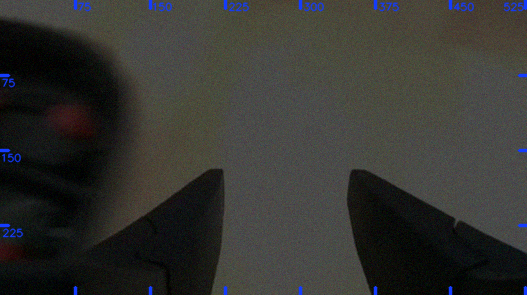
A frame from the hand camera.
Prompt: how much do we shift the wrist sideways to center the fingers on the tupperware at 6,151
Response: Probably 163 millimeters left.

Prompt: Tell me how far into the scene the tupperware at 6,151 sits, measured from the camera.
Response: I'd estimate 242 millimeters.

